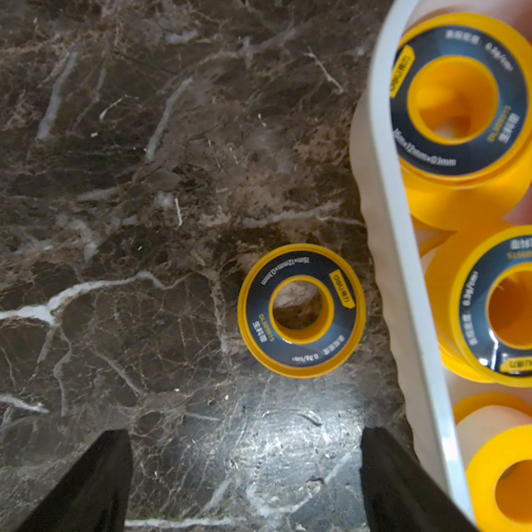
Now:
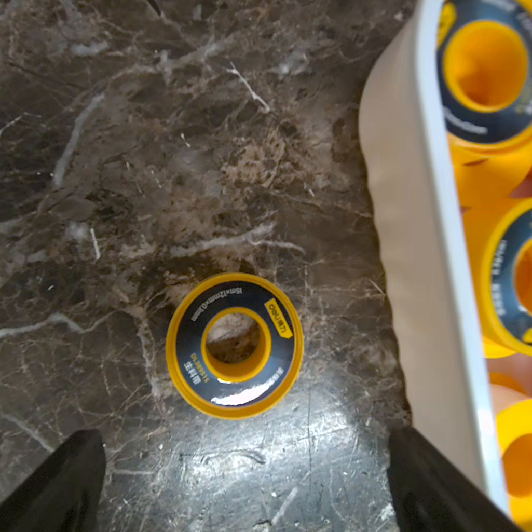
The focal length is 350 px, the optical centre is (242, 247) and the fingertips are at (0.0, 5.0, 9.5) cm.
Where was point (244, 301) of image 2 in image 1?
[311, 270]
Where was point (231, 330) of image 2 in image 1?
[295, 299]
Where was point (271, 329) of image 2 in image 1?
[335, 298]
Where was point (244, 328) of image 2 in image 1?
[307, 298]
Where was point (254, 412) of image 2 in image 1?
[314, 373]
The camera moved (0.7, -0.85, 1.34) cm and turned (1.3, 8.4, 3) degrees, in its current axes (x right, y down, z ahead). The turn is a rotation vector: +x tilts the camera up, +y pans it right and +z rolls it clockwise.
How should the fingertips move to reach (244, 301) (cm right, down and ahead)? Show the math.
Same point in image 1: (311, 270)
Lens distortion: small, but non-square pixels can throw off triangulation
Estimated depth ≈ 14.3 cm
Right of the camera = (x - centre x) × depth / focal length = (244 - 242) × 14.3 / 350 = 0.1 cm
Down from the camera = (y - centre y) × depth / focal length = (301 - 247) × 14.3 / 350 = 2.2 cm
From the fingertips = (right, down, depth) - fingertips = (0.1, 2.2, 14.3) - (0.0, 5.0, 9.5) = (0.1, -2.8, 4.8) cm
Would closing now pinch that exact spot? no
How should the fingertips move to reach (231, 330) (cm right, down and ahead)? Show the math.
Same point in image 1: (295, 299)
Lens distortion: small, but non-square pixels can throw off triangulation
Estimated depth ≈ 15.8 cm
Right of the camera ≈ -0.5 cm
Down from the camera ≈ 3.5 cm
From the fingertips = (right, down, depth) - fingertips = (-0.5, 3.5, 15.8) - (0.0, 5.0, 9.5) = (-0.5, -1.5, 6.3) cm
Would closing now pinch that exact spot? no
